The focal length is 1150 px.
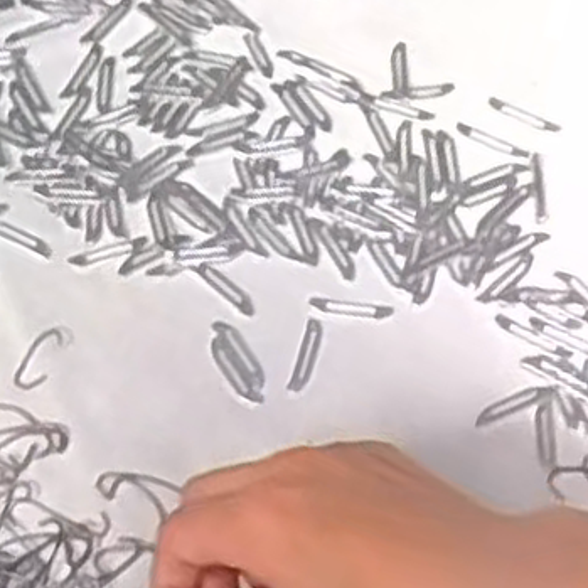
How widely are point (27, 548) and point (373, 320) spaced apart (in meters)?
0.167

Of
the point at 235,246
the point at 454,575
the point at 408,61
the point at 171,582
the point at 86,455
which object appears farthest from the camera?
the point at 408,61

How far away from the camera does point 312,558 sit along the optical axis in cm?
32.2

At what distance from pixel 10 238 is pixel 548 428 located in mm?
237

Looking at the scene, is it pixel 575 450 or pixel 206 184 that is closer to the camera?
pixel 575 450

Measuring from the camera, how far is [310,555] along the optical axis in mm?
323

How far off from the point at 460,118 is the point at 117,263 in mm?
169

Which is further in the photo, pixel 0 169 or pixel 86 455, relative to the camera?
pixel 0 169

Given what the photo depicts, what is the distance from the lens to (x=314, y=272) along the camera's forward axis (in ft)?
1.605

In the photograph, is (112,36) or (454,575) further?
(112,36)

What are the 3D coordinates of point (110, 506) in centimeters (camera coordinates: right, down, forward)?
(-7.1, 8.2, 43.7)

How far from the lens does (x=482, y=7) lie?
1.837ft

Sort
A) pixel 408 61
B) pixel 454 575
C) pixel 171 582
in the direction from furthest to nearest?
pixel 408 61
pixel 171 582
pixel 454 575

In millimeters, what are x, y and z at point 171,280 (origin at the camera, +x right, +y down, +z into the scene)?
(-52, -6, 483)

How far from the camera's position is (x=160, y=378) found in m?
0.463

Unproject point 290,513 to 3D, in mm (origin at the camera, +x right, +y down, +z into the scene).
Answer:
(-1, 63, 328)

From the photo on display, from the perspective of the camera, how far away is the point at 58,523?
1.421ft

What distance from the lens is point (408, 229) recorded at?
500 mm

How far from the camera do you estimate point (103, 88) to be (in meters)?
0.528

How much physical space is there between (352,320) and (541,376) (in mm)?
80

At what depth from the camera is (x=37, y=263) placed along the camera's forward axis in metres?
0.485

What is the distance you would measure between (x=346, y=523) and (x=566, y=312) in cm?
19.6

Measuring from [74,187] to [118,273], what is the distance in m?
0.045
